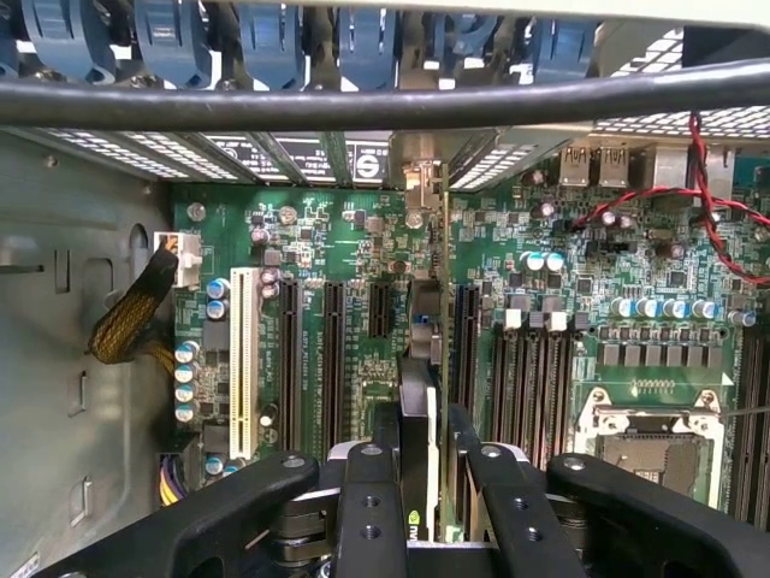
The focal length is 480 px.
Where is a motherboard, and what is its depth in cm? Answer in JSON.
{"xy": [599, 336], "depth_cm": 23.0}
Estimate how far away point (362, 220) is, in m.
0.22
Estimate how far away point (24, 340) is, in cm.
13.7
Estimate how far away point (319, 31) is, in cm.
10.4
